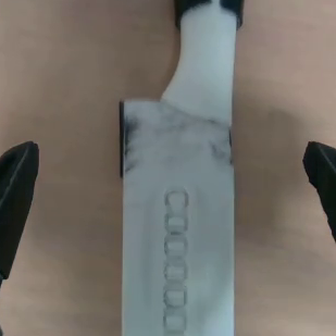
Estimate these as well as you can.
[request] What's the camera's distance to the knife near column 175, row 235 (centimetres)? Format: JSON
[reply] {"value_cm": 14.4}
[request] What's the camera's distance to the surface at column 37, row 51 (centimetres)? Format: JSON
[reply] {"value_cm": 16.6}
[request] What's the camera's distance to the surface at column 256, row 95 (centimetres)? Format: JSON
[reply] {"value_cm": 17.2}
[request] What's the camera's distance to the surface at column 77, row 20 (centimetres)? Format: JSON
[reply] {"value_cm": 17.1}
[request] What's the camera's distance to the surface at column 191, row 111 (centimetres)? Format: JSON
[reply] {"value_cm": 15.1}
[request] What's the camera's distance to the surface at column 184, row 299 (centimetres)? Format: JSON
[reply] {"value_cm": 14.2}
